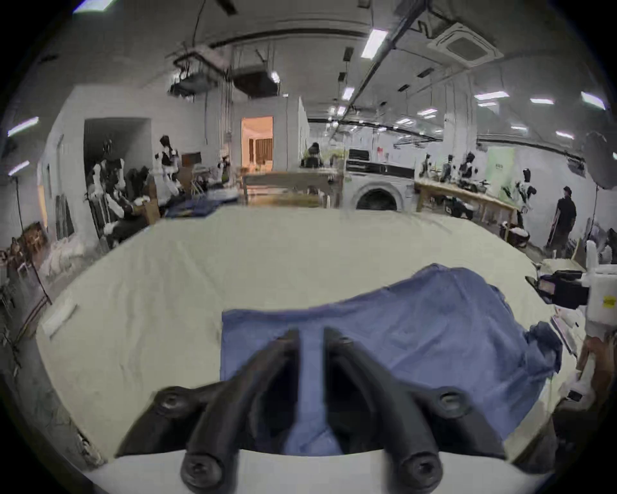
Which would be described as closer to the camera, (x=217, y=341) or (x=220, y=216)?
(x=217, y=341)

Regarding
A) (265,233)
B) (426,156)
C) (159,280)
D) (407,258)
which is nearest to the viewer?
(159,280)

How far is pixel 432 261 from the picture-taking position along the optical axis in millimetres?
469

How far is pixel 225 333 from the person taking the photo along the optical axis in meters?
0.25

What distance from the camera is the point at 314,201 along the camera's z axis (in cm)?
170.9

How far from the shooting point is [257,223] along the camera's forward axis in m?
0.72

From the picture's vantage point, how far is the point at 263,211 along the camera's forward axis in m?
0.89

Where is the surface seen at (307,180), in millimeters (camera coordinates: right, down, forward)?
(-13, -539, 1412)

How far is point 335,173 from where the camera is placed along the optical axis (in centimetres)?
131.7

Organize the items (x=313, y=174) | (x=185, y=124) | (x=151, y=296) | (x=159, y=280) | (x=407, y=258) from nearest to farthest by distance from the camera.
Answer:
(x=151, y=296) → (x=159, y=280) → (x=407, y=258) → (x=313, y=174) → (x=185, y=124)

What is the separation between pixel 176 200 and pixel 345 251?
3466 mm

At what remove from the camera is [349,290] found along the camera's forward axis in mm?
366

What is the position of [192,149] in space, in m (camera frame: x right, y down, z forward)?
(-3.512, -2.973, 4.285)

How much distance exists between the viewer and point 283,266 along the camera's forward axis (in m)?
0.44

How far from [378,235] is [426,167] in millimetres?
6602

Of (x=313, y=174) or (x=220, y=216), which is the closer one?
(x=220, y=216)

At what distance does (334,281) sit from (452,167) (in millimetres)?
5702

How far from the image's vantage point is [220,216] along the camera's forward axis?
79.1 centimetres

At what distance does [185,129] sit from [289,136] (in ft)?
10.90

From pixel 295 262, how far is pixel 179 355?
0.33 metres

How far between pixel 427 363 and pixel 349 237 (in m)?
0.46

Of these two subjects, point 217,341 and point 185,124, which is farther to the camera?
point 185,124

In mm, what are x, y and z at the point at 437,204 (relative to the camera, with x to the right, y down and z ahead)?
(3510, -1188, 4123)
